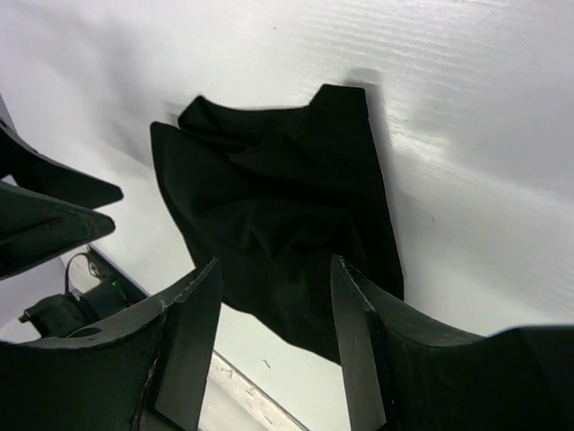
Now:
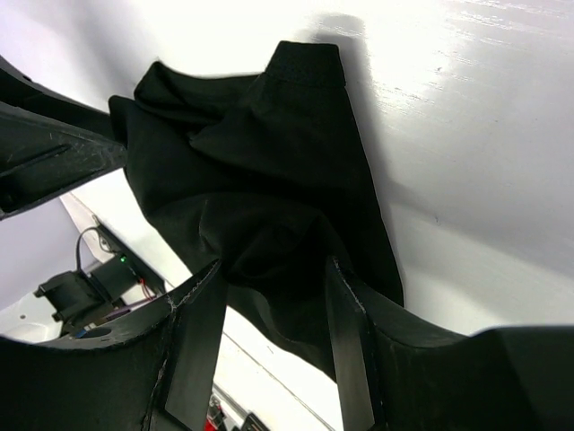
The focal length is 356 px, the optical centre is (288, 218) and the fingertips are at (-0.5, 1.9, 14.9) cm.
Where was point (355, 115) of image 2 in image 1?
[374, 139]
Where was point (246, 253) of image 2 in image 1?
[287, 241]
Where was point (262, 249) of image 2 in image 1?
[299, 238]
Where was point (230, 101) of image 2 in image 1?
[266, 128]
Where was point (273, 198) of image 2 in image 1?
[304, 202]
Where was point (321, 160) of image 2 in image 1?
[346, 171]
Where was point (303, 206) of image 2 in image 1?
[330, 208]
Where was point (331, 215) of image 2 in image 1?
[350, 216]
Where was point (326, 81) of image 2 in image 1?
[355, 113]
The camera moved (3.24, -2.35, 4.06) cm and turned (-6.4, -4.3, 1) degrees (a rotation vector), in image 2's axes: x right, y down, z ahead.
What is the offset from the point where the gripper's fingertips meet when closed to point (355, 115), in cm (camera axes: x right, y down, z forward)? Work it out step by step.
Match in image 1: (374, 139)
Lens distortion: small
Corrected for the turn = (374, 139) rotated by (6.4, 4.3, -1) degrees = (404, 92)
Parallax in x = 404 - 355 = 49 px
Pixels from centre = 404 - 288 = 116 px
Depth = (focal length · move right - pixels from centre · move ahead) / parallax = (356 · 3.24 - 116 · 4.06) / 49 = (1153.44 - 470.96) / 49 = 682.48 / 49 = 13.9 cm
Right of the camera = (x - centre x) · depth / focal length = (355 - 288) · 13.9 / 356 = 2.6 cm
Down from the camera = (y - centre y) · depth / focal length = (115 - 218) · 13.9 / 356 = -4.0 cm
From the fingertips = (right, down, depth) - fingertips = (2.6, -4.0, 13.9) - (-0.5, 1.9, 14.9) = (3.1, -5.9, -1.0) cm
If I closed now, would that point be between the fingertips? no
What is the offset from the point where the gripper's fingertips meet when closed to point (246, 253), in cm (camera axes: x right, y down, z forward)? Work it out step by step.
Match in image 1: (287, 241)
Lens distortion: small
Corrected for the turn = (287, 241) rotated by (6.4, 4.3, -1) degrees = (314, 201)
Parallax in x = 314 - 246 = 68 px
Pixels from centre = 314 - 288 = 26 px
Depth = (focal length · move right - pixels from centre · move ahead) / parallax = (356 · 3.24 - 26 · 4.06) / 68 = (1153.44 - 105.56) / 68 = 1047.88 / 68 = 15.4 cm
Right of the camera = (x - centre x) · depth / focal length = (246 - 288) · 15.4 / 356 = -1.8 cm
Down from the camera = (y - centre y) · depth / focal length = (253 - 218) · 15.4 / 356 = 1.5 cm
From the fingertips = (right, down, depth) - fingertips = (-1.8, 1.5, 15.4) - (-0.5, 1.9, 14.9) = (-1.3, -0.4, 0.5) cm
If I closed now, would that point be between the fingertips? maybe
